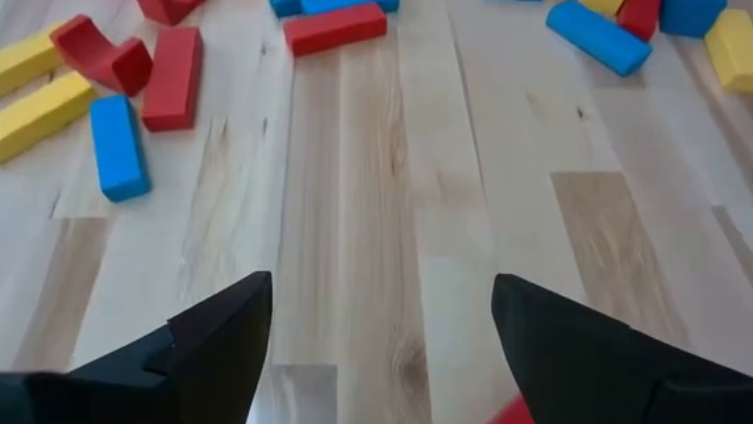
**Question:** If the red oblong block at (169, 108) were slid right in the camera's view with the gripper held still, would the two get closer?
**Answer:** yes

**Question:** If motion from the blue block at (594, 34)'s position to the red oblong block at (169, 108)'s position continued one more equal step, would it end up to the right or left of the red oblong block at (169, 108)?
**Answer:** left

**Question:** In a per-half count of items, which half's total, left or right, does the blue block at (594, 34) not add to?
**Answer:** left

